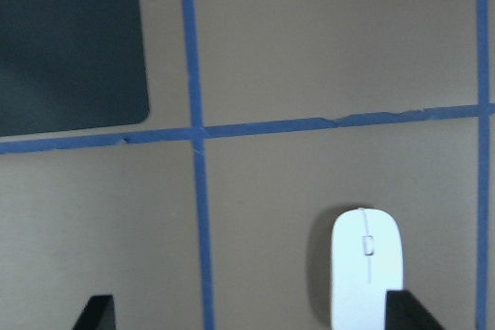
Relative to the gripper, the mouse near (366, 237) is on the right.
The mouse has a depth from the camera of 37 centimeters.
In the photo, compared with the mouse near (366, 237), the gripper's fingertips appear lower.
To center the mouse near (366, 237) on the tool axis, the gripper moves 11 centimeters to the right and 4 centimeters down.
